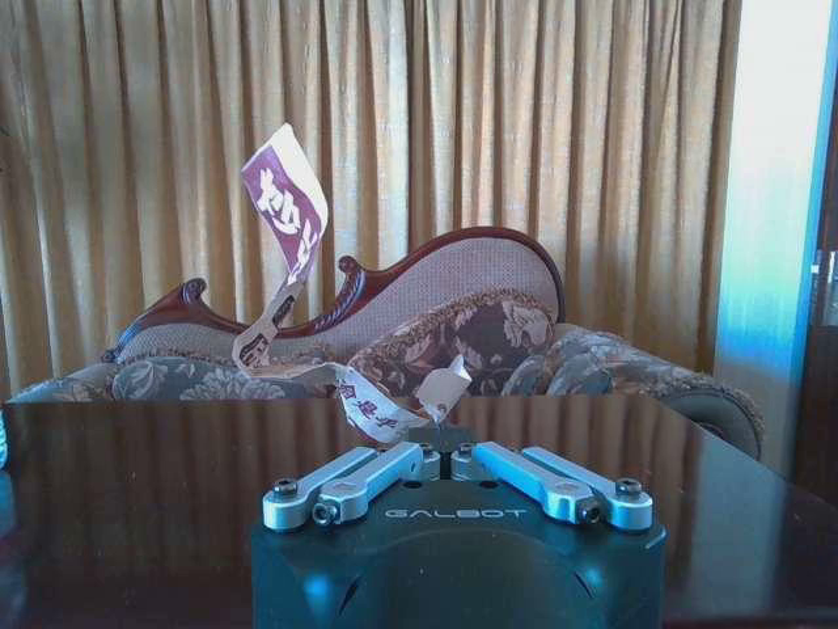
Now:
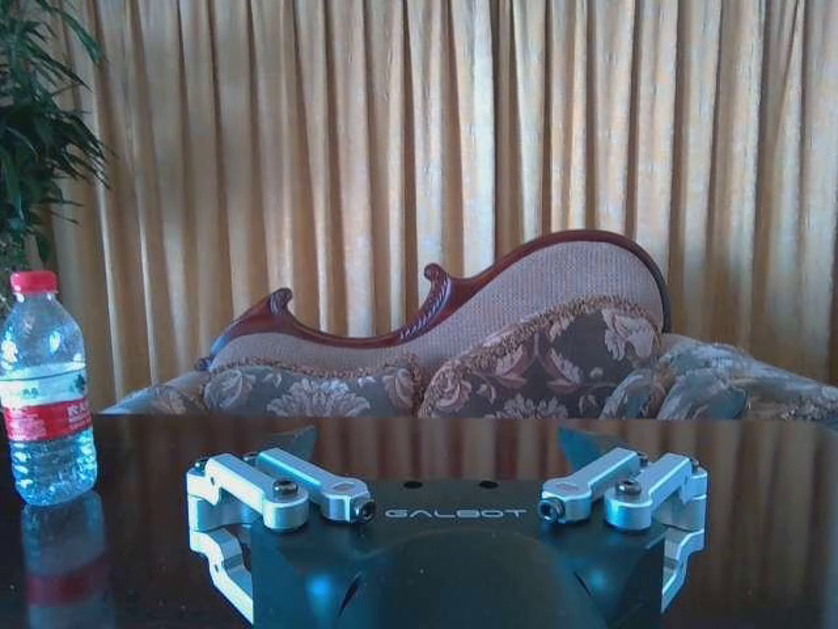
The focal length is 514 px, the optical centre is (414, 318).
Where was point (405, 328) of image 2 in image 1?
[320, 318]
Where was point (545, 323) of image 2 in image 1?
[450, 313]
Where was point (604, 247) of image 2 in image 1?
[506, 243]
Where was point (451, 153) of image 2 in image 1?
[366, 149]
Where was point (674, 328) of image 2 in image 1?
[568, 318]
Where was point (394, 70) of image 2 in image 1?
[311, 63]
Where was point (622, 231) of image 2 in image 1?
[525, 229]
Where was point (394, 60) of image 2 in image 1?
[311, 54]
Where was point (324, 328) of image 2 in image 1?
[240, 318]
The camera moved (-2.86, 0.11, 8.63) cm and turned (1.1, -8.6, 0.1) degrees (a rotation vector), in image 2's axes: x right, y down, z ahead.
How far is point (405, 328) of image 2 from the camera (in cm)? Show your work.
In image 1: (320, 318)
Lens distortion: small
Without the rotation = (320, 318) rotated by (-1.1, 8.6, -0.1) degrees = (398, 328)
Parallax in x = 398 - 405 = -7 px, too small to triangulate
Depth by eye ≈ 185.9 cm
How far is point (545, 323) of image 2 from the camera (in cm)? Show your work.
In image 1: (450, 313)
Lens distortion: small
Without the rotation = (450, 313) rotated by (-1.1, 8.6, -0.1) degrees = (529, 323)
Parallax in x = 529 - 545 = -16 px
Pixels from centre = 529 - 414 = 115 px
Depth = (focal length * move right - pixels from centre * move ahead) / parallax = (514 * (-2.86) - 115 * 8.63) / (-16) = (-1470.04 - 992.45) / (-16) = -2462.49 / (-16) = 153.9 cm
